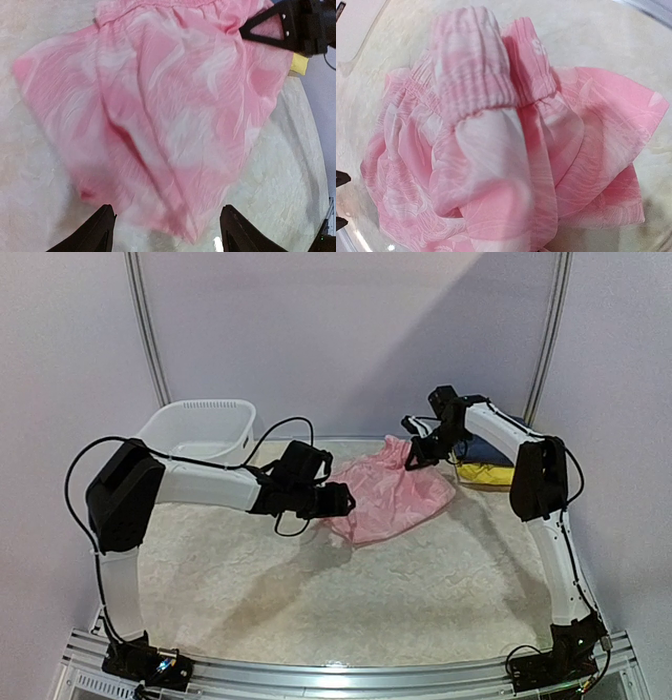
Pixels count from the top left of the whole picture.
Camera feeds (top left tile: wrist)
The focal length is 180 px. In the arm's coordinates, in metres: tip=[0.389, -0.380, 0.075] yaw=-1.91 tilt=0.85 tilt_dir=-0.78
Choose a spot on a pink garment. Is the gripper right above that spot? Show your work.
Pink garment: at (173, 120)
Where the gripper would land: (140, 204)
Error right in the picture ~ 0.025 m
Error up in the picture ~ 0.073 m
Picture right, in the arm's axes = (cos(yaw), sin(yaw)) = (cos(-1.91), sin(-1.91)) = (-0.333, -0.943)
Picture up, in the arm's axes = (-sin(yaw), cos(yaw)) = (0.943, -0.333)
Move = error right * picture right + error up * picture up = 0.025 * (-0.333, -0.943) + 0.073 * (0.943, -0.333) = (0.061, -0.048) m
Target = tip + move = (0.389, -0.380) + (0.061, -0.048) = (0.450, -0.428) m
Distance to move = sqrt(0.061**2 + (-0.048)**2) = 0.078 m
Lined up (within 0.02 m)? 0.078 >= 0.02, so no
